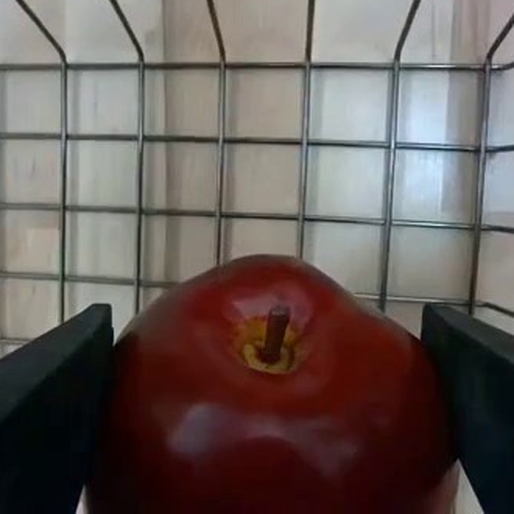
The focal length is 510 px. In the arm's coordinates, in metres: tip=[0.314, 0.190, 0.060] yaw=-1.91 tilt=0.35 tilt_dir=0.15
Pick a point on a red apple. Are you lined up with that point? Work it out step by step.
Red apple: pixel (279, 415)
Spot straight below the gripper: (270, 325)
Offset right in the picture ≈ 0.004 m
Offset up in the picture ≈ -0.007 m
Picture right, in the arm's axes = (cos(yaw), sin(yaw)) = (cos(-1.91), sin(-1.91)) = (-0.333, -0.943)
Picture up, in the arm's axes = (-sin(yaw), cos(yaw)) = (0.943, -0.333)
Move = offset right × picture right + offset up × picture up = 0.004 × (-0.333, -0.943) + (-0.007) × (0.943, -0.333) = (-0.008, -0.001) m
Goal = tip + move = (0.314, 0.190) + (-0.008, -0.001) = (0.306, 0.189) m
Length of the move = √((-0.008)² + (-0.001)²) = 0.008 m
Lined up (within 0.02 m)? 0.008 < 0.02, so yes
